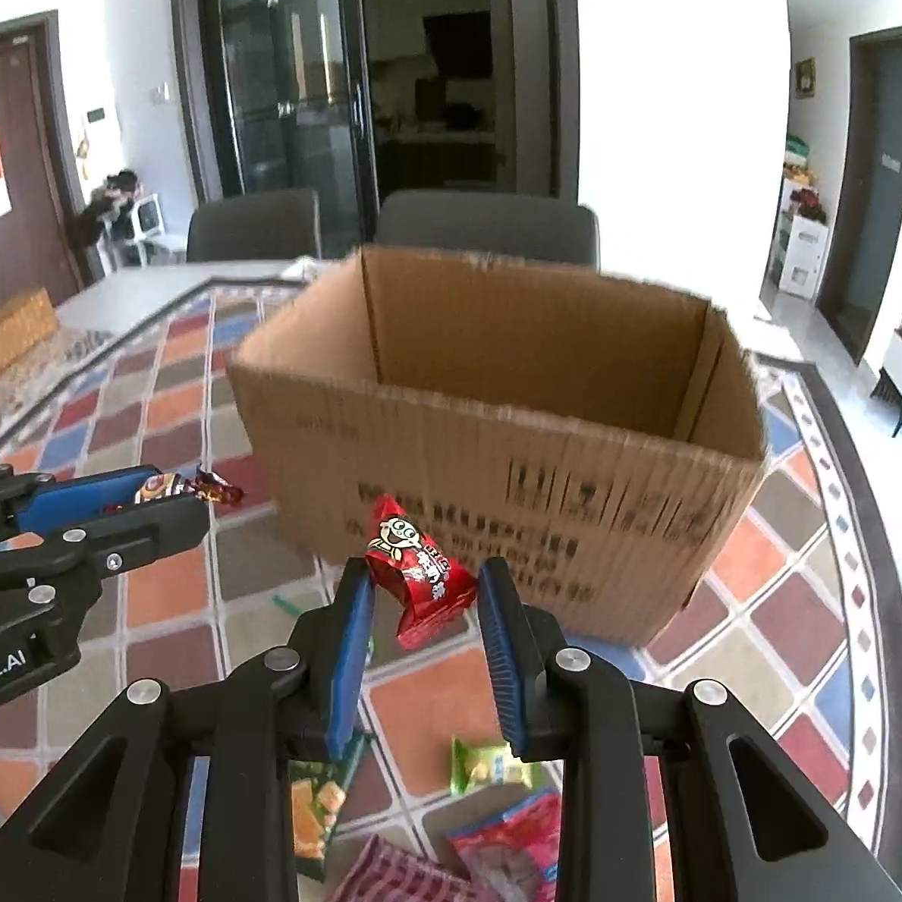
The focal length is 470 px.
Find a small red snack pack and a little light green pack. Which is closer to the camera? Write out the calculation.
Small red snack pack: at (423, 579), depth ≈ 10.4 cm
Little light green pack: at (484, 762), depth ≈ 17.7 cm
Comparison: 10.4 < 17.7
Closer: small red snack pack
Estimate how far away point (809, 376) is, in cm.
42.2
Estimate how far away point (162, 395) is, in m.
0.460
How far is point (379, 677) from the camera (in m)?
0.228
